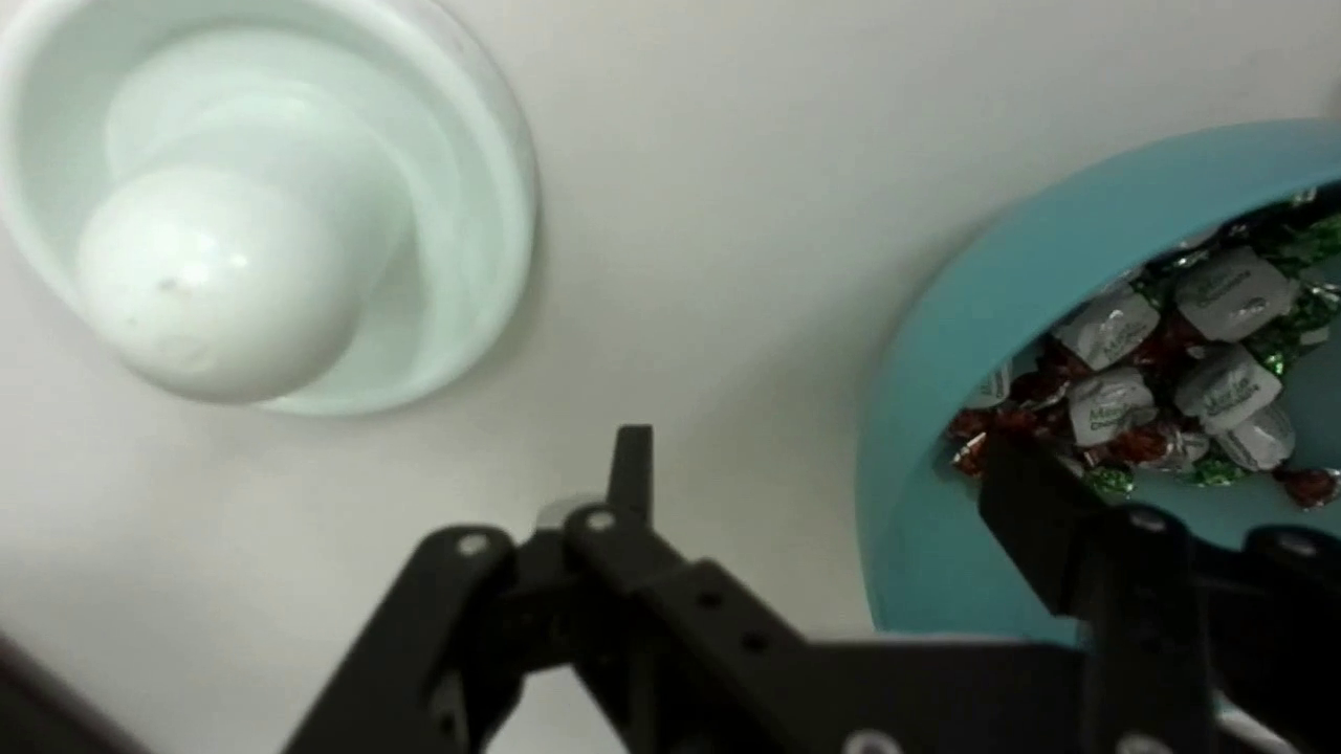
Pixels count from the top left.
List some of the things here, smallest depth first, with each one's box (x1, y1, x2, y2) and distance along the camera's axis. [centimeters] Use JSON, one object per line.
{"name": "white bowl", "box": [0, 0, 537, 415], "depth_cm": 14.5}
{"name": "wrapped candy", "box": [1247, 213, 1341, 276], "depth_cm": 19.6}
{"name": "wrapped candy", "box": [1221, 187, 1338, 245], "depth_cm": 20.0}
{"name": "wrapped candy", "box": [1171, 246, 1299, 342], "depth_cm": 20.3}
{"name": "wrapped candy", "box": [1173, 323, 1319, 434], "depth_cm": 20.6}
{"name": "wrapped candy", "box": [1051, 284, 1161, 377], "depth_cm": 21.0}
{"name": "wrapped candy", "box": [1213, 403, 1296, 472], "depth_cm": 22.2}
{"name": "wrapped candy", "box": [1108, 416, 1211, 474], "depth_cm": 22.2}
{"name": "wrapped candy", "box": [964, 362, 1012, 409], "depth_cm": 22.3}
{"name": "wrapped candy", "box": [1010, 371, 1071, 411], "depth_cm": 22.5}
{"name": "wrapped candy", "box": [1068, 368, 1155, 448], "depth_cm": 22.5}
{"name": "wrapped candy", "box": [1189, 446, 1252, 487], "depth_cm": 23.6}
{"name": "wrapped candy", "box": [946, 409, 995, 440], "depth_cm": 23.9}
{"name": "blue plastic bowl", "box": [857, 120, 1341, 643], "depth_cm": 23.9}

